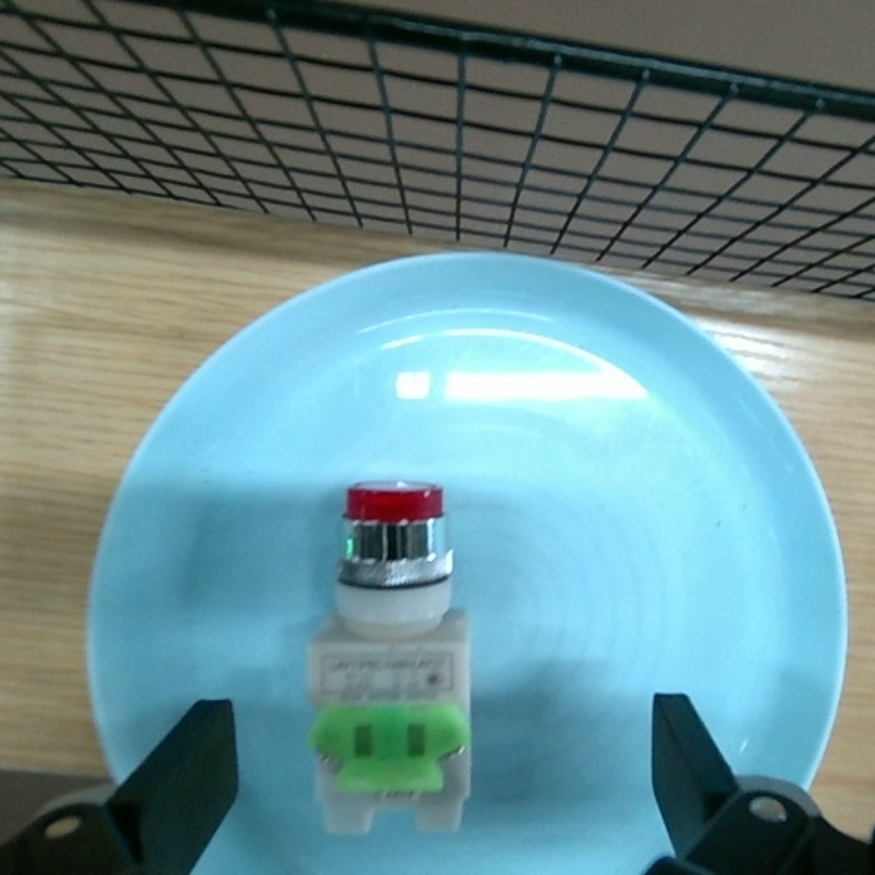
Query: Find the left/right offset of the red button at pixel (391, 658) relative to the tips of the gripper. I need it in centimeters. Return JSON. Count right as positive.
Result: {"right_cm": -1.3}
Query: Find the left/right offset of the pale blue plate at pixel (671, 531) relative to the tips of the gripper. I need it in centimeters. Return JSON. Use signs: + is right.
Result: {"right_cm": 5.9}
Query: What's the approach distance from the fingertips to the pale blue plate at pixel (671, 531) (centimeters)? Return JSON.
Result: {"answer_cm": 3.2}
